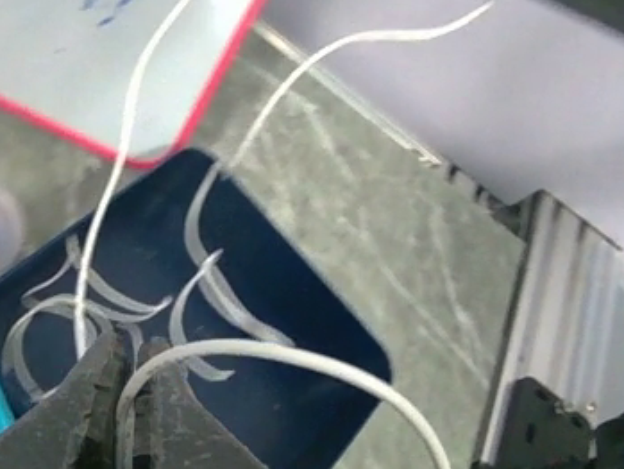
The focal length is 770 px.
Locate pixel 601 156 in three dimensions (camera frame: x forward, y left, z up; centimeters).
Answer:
(67.9, -22.8, 6.2)

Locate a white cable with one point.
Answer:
(126, 131)

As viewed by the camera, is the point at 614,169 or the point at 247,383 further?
the point at 614,169

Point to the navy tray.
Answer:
(303, 380)

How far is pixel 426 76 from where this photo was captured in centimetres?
66.8

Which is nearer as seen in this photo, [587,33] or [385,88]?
[587,33]

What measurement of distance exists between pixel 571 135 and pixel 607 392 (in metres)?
0.20

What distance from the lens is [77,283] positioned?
423 millimetres

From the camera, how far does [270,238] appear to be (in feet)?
1.50

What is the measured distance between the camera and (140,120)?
1.445ft

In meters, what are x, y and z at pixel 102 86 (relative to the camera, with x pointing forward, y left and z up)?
(0.427, 0.119, 0.084)

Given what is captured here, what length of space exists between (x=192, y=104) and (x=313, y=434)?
0.685ft

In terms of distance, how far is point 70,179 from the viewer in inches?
17.91

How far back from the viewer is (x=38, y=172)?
44.4 centimetres

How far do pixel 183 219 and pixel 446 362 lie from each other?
0.709 ft

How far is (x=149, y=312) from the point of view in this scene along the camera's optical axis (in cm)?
44.5

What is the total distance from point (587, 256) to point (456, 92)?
18.1 cm

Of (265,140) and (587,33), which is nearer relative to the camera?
(265,140)

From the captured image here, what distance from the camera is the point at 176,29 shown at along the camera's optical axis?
426 mm
